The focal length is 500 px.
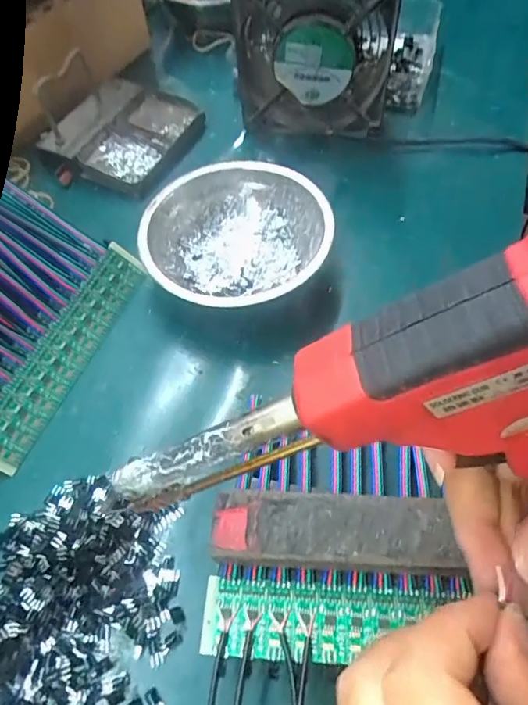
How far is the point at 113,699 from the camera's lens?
23.0cm

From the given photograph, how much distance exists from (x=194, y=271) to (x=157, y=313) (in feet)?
0.13

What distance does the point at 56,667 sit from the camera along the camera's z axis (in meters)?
0.23

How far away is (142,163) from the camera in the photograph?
0.41 metres

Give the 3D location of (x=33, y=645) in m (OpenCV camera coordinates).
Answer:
(-0.110, 0.140, 0.238)

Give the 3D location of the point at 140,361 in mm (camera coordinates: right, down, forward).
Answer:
(-79, 6, 322)

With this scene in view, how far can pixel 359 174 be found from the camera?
40.5cm

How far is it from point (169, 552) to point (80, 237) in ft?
0.71

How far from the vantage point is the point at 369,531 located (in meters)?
0.23

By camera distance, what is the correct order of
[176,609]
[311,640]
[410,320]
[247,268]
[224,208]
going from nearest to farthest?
[410,320], [311,640], [176,609], [247,268], [224,208]

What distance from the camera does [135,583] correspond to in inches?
9.88

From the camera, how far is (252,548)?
0.23 meters

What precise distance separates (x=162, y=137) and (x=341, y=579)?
370 millimetres

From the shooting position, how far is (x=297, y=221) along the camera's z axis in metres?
0.36

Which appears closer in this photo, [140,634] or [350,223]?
[140,634]

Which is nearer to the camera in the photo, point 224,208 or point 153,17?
point 224,208

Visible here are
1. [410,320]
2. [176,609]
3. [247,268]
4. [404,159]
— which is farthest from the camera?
[404,159]

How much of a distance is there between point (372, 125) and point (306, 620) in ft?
1.24

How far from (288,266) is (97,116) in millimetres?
231

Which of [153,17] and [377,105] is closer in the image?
[377,105]

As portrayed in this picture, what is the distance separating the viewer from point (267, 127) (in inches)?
17.05

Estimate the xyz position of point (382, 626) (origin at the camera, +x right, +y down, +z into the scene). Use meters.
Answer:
(0.054, 0.124, 0.227)
